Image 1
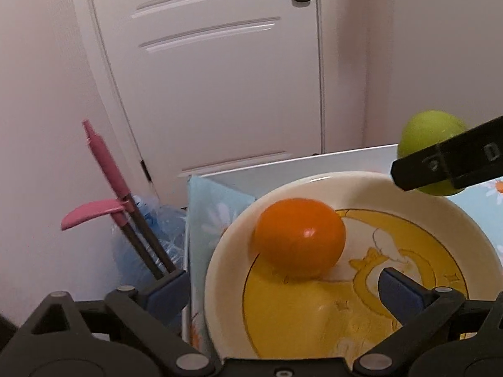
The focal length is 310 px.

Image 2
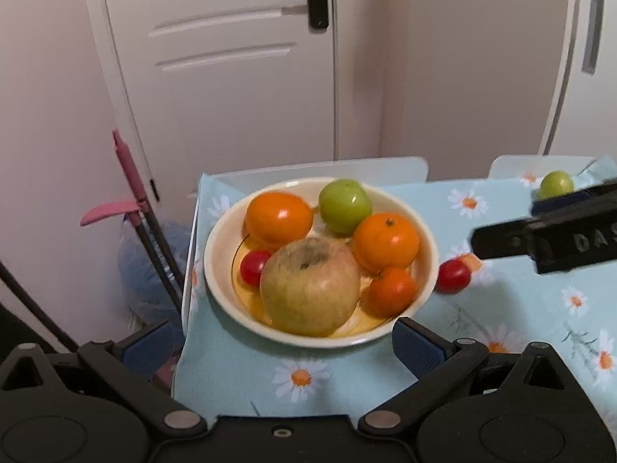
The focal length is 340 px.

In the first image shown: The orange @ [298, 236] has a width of 6.0cm.
